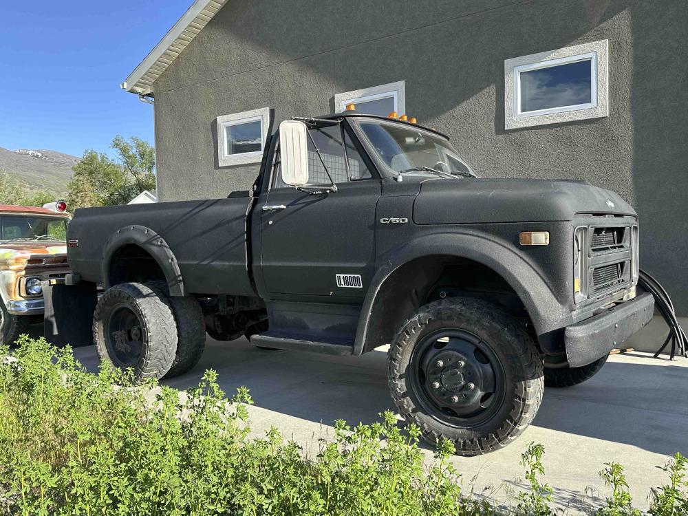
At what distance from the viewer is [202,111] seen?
10.4 metres

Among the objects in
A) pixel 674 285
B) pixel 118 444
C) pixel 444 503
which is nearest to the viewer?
pixel 444 503

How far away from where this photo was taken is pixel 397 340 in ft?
11.8

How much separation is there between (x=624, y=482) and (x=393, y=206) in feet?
6.91

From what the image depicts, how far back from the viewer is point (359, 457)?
2.40 metres

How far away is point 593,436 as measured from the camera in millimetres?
3727

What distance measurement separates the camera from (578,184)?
140 inches

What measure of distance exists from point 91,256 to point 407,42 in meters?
5.21

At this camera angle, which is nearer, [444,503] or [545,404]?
[444,503]

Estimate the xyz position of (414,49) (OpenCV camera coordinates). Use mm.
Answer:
(1008, -2974, 7871)

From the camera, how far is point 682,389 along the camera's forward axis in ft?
15.6

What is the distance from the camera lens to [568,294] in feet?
10.2

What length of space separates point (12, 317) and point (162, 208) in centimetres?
334

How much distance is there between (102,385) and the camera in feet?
11.9

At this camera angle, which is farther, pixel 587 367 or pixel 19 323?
pixel 19 323

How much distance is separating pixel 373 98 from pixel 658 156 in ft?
13.0

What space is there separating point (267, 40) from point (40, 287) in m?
5.48

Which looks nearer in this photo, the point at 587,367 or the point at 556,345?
the point at 556,345

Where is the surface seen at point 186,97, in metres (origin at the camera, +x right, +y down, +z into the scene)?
(-3.05, -3.11, 10.65)

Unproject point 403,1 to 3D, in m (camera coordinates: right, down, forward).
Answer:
(0.86, -3.70, 7.94)

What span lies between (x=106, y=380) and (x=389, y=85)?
6007 mm

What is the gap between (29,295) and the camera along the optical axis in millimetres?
6785

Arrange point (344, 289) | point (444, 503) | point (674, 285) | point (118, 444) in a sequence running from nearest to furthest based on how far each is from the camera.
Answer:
point (444, 503) → point (118, 444) → point (344, 289) → point (674, 285)
